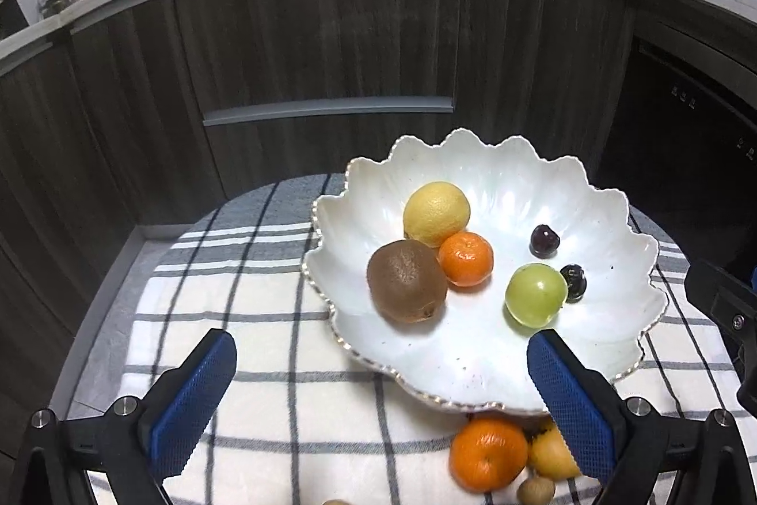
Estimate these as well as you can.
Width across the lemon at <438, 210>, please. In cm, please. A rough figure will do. approx. 6 cm
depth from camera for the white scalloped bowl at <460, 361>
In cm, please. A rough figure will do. approx. 24 cm
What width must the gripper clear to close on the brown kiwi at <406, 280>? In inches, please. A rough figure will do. approx. 2 in
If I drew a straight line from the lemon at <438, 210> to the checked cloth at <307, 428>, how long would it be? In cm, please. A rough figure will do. approx. 20 cm
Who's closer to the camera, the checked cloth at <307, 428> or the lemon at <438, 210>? the checked cloth
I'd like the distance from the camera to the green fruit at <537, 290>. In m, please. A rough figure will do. approx. 0.23 m
